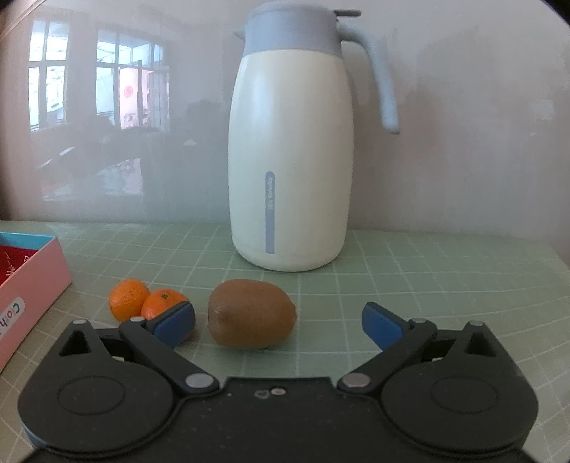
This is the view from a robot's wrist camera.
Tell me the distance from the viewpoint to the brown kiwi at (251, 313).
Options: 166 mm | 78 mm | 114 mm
166 mm
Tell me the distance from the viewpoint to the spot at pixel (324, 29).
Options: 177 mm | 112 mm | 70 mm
177 mm
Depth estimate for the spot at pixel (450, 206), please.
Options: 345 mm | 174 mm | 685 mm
345 mm
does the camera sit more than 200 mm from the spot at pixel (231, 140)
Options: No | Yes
Yes
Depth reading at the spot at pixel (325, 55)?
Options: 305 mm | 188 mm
188 mm
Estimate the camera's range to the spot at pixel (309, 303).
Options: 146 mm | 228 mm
228 mm
